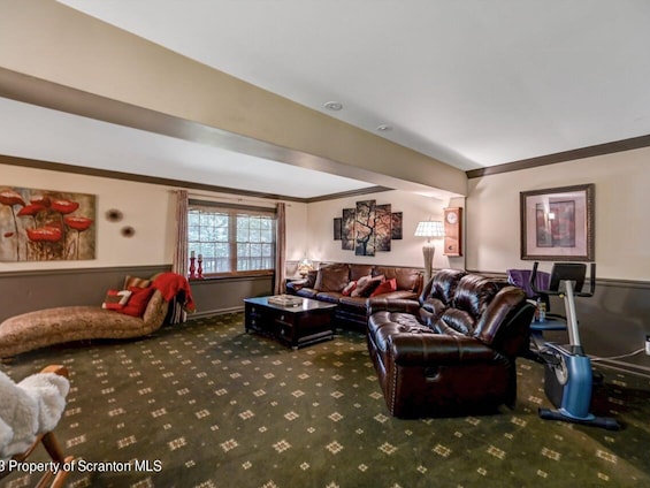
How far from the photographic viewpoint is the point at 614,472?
5.85 feet

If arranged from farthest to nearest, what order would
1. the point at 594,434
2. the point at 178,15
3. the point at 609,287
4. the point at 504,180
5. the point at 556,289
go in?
1. the point at 504,180
2. the point at 609,287
3. the point at 556,289
4. the point at 594,434
5. the point at 178,15

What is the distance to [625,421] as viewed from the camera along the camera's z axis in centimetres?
229

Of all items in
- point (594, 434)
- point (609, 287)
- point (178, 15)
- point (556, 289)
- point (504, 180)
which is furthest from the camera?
point (504, 180)

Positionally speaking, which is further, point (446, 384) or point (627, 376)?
point (627, 376)

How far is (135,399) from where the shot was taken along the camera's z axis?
2.64 meters

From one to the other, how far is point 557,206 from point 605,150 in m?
0.74

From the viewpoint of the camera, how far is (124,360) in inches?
138

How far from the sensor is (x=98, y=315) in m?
3.97

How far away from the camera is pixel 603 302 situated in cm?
340

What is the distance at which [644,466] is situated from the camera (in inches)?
71.9

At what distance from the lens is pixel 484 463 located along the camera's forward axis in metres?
1.86

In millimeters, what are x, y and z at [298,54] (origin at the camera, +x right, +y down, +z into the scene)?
(-160, -1162, 1888)

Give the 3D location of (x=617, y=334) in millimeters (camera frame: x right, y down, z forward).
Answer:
(3201, 987, 3302)

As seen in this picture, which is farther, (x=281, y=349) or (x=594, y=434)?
(x=281, y=349)

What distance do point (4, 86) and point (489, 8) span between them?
2.46m

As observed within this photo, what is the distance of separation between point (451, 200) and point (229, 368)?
387 cm

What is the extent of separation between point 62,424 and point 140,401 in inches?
19.7

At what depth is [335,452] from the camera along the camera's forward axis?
1954 millimetres

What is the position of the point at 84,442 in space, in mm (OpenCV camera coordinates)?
(-1601, 1323, 2079)

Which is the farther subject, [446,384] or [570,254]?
[570,254]

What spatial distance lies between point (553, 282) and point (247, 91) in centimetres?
305

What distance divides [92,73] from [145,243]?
4.01 m
